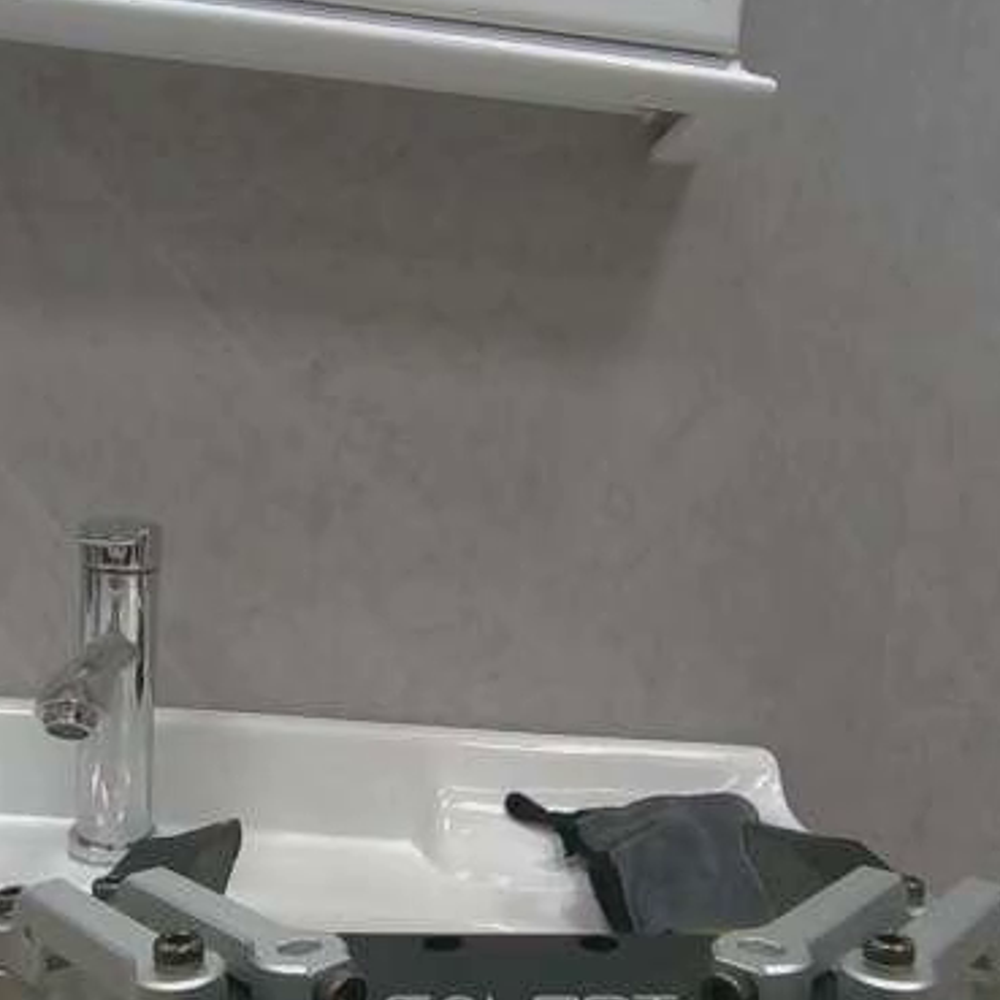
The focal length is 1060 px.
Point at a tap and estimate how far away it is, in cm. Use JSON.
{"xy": [96, 700], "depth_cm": 47.3}
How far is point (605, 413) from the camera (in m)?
0.621
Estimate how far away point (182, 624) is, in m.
0.630
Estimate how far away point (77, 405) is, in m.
0.632
